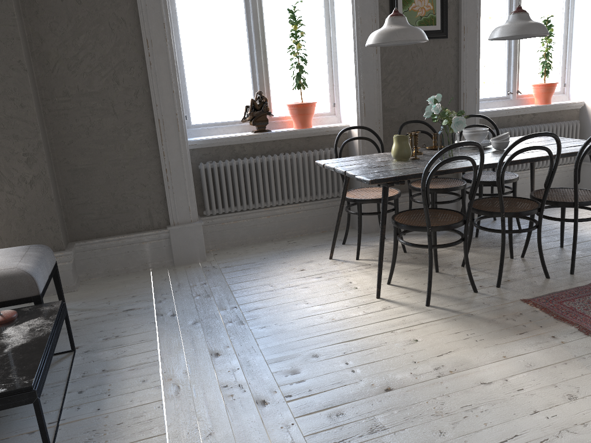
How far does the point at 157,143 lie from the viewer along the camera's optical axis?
144 inches

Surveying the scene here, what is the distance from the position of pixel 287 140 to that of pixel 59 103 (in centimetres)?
168

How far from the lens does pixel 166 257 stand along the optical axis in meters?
3.85

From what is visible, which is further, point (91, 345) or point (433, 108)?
point (433, 108)

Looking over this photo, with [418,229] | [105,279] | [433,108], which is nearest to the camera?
[418,229]

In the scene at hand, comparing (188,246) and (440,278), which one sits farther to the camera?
(188,246)

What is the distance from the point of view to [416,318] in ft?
9.05

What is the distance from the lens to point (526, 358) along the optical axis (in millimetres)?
2297

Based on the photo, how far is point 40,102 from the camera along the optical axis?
3.36 metres

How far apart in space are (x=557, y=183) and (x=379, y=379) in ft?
12.7

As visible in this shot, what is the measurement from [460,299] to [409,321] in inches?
15.8

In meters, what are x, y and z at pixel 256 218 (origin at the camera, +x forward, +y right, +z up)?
(4.22, -0.50, 0.03)

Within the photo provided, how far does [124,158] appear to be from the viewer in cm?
361

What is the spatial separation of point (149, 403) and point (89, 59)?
2365 millimetres

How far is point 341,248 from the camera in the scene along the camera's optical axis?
13.0ft

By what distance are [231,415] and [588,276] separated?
2.33 metres

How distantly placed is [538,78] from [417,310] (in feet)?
26.3

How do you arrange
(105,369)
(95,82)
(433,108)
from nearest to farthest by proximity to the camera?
(105,369), (433,108), (95,82)

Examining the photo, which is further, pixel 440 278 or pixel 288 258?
pixel 288 258

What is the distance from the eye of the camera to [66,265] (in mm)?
3435

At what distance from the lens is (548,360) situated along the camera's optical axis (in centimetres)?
227

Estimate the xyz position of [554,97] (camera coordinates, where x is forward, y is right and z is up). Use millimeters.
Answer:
(5166, 2399, 1251)

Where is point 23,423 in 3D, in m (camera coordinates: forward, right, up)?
(2.09, -1.20, -0.83)
